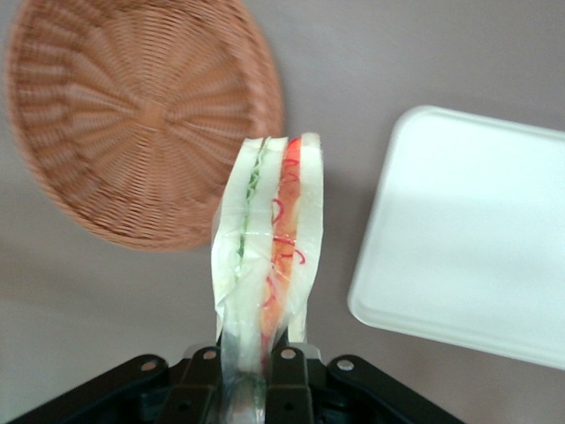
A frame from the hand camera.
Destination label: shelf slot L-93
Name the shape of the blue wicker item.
It's round, but brown, not blue.
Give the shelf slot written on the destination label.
The shelf slot is L-93.
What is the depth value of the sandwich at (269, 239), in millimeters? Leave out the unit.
138
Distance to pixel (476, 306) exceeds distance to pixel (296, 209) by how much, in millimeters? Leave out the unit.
272
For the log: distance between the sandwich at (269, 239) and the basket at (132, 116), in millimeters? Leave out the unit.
326
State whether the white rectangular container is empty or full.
The visible part of the white container is empty.
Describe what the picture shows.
A black gripper holds a wrapped sandwich over a grey surface with a round woven basket on the left and a white rectangular tray on the right.
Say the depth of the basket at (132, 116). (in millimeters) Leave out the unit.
388
